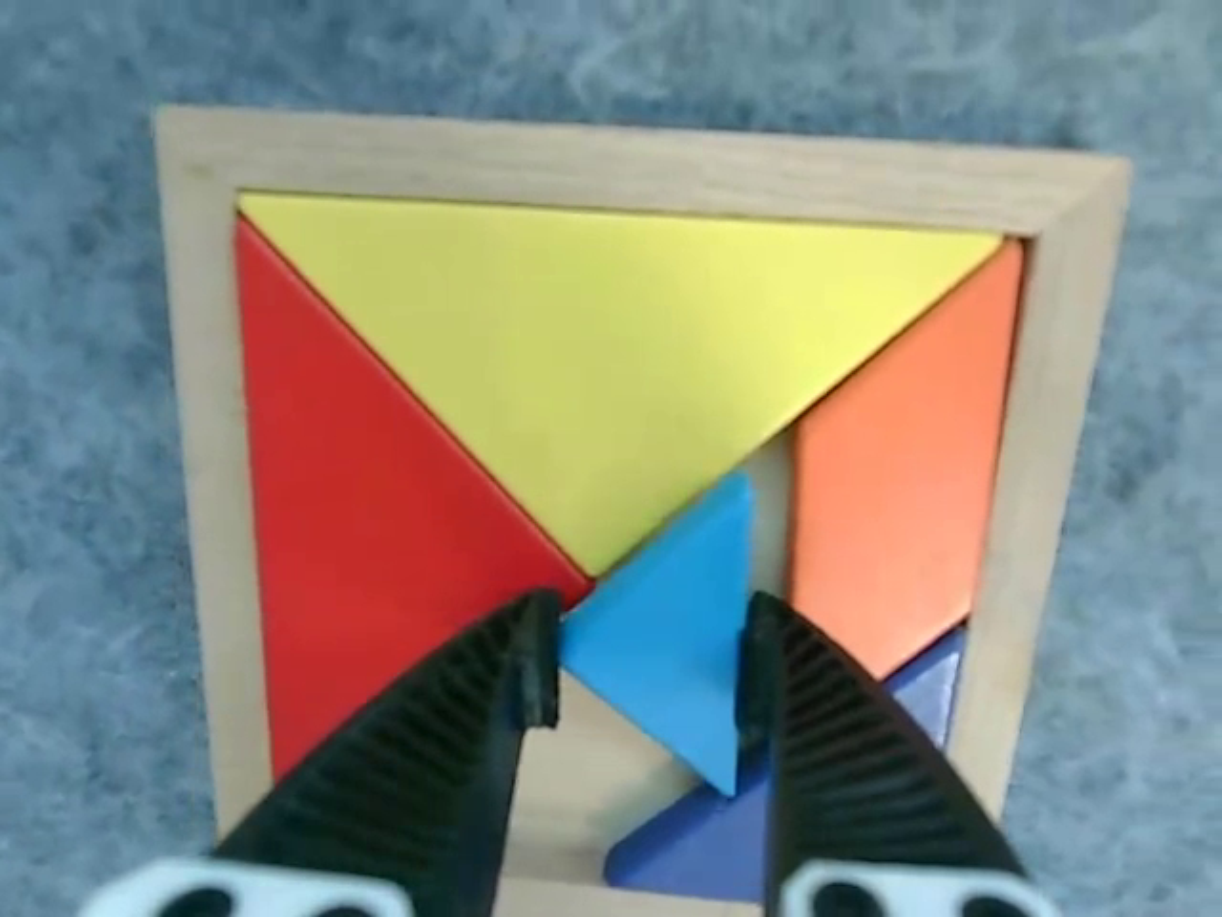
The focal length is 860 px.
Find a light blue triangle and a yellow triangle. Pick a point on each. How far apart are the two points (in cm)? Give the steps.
Light blue triangle: pixel (652, 640), depth: about 11.5 cm
Yellow triangle: pixel (608, 358), depth: about 11.4 cm
Difference across the image: about 3.8 cm
Depth difference = 11.5 - 11.4 = 0.1 cm
Straight-line distance = sqrt(difference across the image^2 + depth difference^2) = sqrt(3.8^2 + 0.1^2) = 3.8 cm
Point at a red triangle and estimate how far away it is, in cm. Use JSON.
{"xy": [388, 535], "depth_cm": 12.4}
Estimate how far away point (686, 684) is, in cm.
11.7
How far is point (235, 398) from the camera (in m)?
0.120
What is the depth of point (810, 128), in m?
0.110
